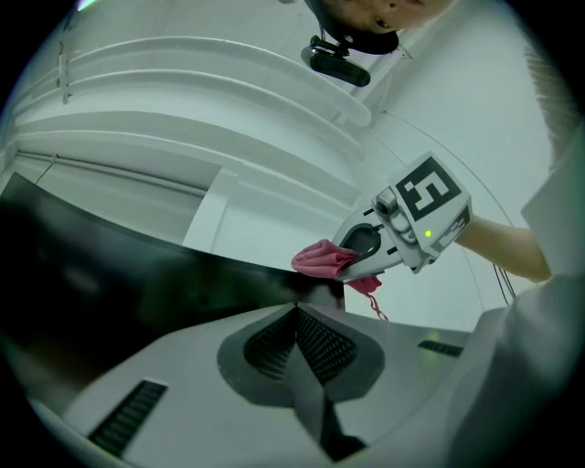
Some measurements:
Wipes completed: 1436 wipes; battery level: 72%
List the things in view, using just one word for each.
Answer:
Gripper, cloth, marker, screen, person, arm, wall
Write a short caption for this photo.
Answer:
Hand-held gripper holding a pink cloth
How far off is the cloth @ x=322, y=258 from point x=260, y=181 in m?
Answer:
About 0.670m
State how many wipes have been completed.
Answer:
1436 wipes
is the camera less than 0.29m away from the cloth @ x=322, y=258
Answer:
Yes
is point x=234, y=170 further away than 0.8m from cam
Answer:
No
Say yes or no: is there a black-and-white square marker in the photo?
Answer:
Yes, there is.
